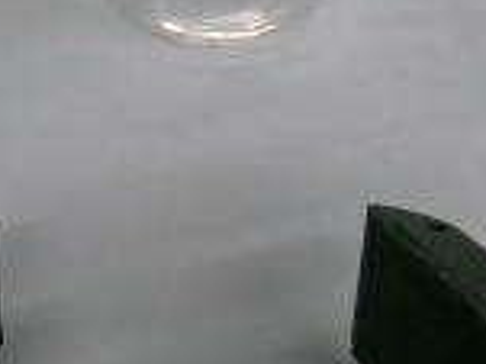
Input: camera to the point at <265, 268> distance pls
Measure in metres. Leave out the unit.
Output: 0.122
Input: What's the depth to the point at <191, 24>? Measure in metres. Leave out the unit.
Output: 0.149
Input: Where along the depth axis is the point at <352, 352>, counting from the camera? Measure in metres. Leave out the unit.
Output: 0.114
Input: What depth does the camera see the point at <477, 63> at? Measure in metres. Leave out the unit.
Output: 0.158
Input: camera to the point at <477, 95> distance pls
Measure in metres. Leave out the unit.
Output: 0.153
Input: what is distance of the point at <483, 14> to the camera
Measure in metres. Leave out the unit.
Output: 0.166
